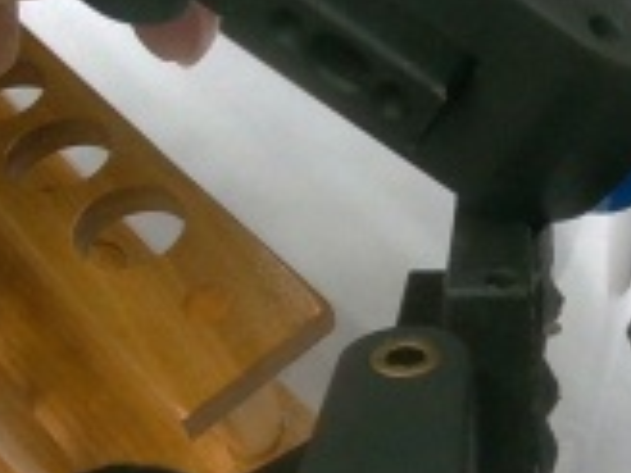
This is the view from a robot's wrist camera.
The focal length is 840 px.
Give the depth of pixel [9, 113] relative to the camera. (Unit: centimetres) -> 22.0
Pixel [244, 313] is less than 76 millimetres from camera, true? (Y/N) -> N.
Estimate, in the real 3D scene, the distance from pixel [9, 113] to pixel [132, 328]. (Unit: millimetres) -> 76
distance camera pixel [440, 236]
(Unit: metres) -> 0.287
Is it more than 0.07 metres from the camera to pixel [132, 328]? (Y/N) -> Y.
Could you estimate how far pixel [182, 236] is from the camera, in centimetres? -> 18.7
